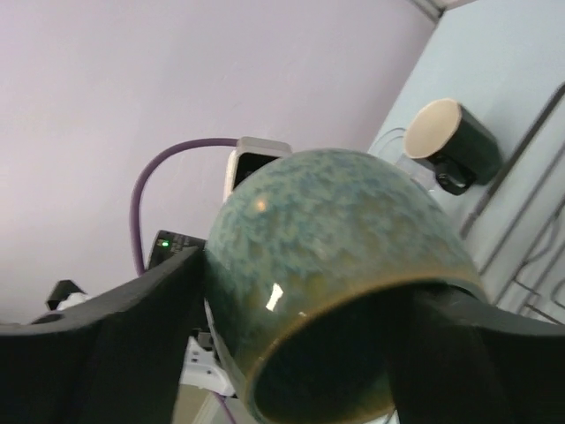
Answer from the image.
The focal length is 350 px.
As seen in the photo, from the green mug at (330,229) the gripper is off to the left.
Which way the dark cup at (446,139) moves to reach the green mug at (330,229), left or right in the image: left.
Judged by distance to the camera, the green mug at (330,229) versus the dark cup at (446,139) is closer.
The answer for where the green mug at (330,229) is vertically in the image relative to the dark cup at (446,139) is down.
